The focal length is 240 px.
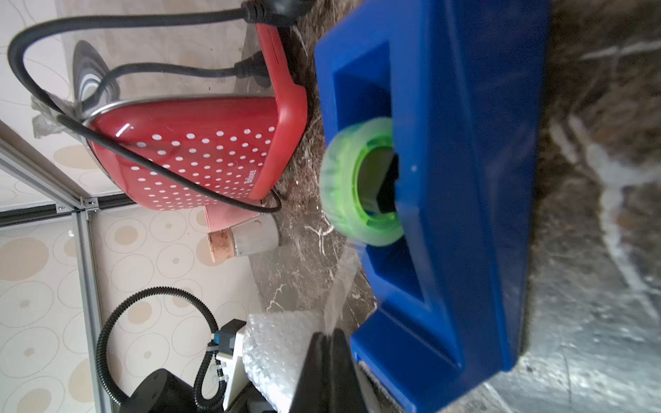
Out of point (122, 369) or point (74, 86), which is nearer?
point (74, 86)

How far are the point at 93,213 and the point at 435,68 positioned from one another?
3.265ft

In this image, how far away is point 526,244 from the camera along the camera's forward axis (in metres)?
0.10

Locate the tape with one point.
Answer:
(338, 291)

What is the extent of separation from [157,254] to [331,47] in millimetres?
884

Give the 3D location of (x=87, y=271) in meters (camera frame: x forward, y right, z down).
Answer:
(0.661, -0.687, 0.172)

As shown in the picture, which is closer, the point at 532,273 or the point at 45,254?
the point at 532,273

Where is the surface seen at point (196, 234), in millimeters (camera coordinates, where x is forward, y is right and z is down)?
(817, -464, 89)

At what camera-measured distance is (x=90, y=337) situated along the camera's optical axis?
0.63 metres

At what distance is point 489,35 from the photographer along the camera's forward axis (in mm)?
74

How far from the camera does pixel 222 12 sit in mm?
181

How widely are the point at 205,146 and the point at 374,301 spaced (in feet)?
0.67

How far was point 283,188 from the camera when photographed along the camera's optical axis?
370 mm

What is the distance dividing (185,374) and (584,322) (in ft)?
2.95

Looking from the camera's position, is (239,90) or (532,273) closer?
(532,273)

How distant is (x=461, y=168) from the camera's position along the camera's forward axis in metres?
0.08

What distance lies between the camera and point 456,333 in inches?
3.63

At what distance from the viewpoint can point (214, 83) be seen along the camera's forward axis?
8.26 inches

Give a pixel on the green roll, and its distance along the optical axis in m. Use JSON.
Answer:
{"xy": [342, 187], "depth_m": 0.087}
